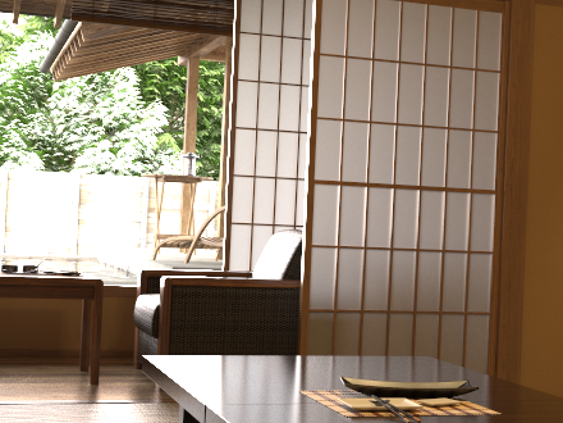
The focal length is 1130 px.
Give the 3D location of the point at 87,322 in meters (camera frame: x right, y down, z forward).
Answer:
(-0.99, 0.57, 5.95)

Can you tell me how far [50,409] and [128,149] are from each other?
13.2 meters

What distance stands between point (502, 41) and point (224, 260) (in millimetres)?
2241

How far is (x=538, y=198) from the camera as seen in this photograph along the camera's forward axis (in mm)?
5509

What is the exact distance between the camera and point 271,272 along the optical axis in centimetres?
585

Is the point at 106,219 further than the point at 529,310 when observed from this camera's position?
Yes

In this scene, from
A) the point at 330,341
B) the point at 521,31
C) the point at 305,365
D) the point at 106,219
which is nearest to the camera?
the point at 305,365

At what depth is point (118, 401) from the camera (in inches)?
196

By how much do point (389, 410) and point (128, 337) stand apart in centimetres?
411

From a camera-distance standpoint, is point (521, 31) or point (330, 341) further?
point (330, 341)

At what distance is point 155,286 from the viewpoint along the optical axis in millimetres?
6115

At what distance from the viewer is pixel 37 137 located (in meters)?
16.9

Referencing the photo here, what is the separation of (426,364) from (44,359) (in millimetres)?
3214

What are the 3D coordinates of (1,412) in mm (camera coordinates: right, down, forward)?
(-1108, 797, 4627)

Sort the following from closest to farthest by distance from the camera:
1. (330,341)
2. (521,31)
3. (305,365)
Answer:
(305,365)
(521,31)
(330,341)

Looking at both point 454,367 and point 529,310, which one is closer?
point 454,367

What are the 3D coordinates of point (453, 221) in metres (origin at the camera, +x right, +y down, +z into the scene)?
(1.39, 0.08, 9.08)

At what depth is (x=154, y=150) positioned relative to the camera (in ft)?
61.7

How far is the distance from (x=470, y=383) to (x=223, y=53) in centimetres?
854

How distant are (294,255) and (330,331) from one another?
2.47m

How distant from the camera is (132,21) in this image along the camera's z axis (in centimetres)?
673

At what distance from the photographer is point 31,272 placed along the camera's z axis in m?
5.64

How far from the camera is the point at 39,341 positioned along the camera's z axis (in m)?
6.53
